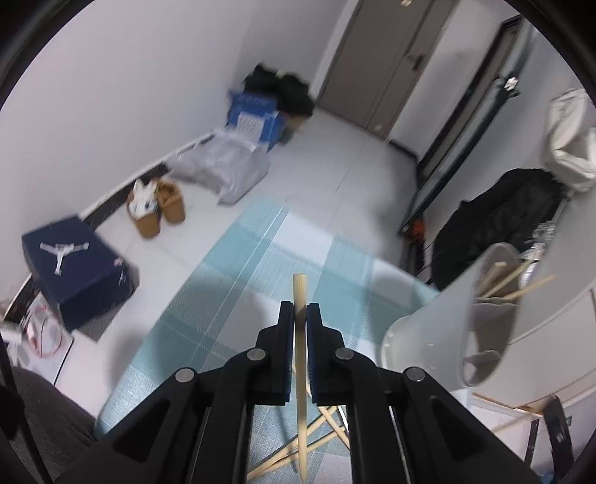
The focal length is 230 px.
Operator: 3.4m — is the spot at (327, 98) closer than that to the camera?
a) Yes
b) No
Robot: a
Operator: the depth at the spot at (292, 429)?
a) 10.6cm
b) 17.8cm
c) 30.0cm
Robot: b
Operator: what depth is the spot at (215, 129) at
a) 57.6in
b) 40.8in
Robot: b
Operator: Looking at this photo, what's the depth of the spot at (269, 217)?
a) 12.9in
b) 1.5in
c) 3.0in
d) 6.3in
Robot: a
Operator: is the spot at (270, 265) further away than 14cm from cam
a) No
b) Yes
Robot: b
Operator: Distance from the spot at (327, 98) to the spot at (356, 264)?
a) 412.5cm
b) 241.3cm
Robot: b
